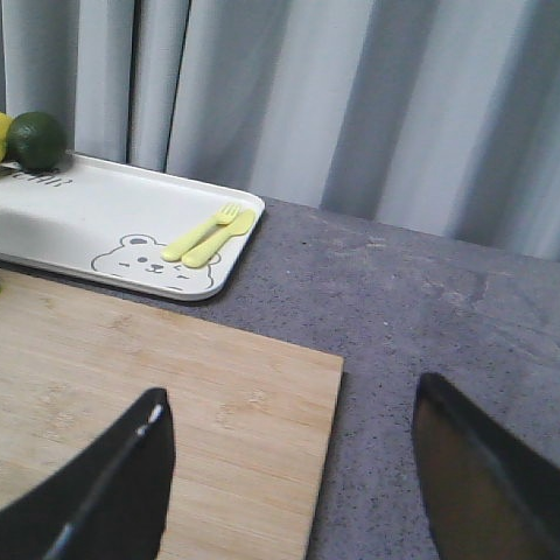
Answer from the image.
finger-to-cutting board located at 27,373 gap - 31.2 cm
